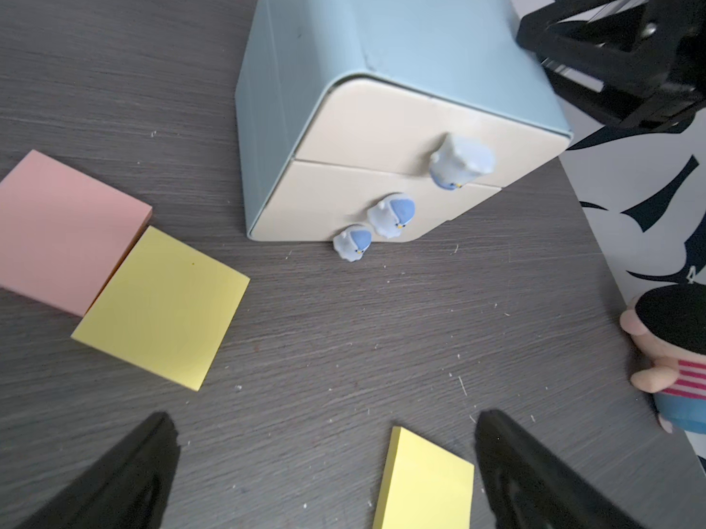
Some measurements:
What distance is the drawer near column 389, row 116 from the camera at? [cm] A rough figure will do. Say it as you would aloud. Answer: fifteen centimetres
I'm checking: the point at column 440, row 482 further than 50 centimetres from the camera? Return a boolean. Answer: false
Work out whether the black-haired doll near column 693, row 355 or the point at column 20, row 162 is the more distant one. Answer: the black-haired doll near column 693, row 355
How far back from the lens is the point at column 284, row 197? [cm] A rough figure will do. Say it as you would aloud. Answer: twenty centimetres
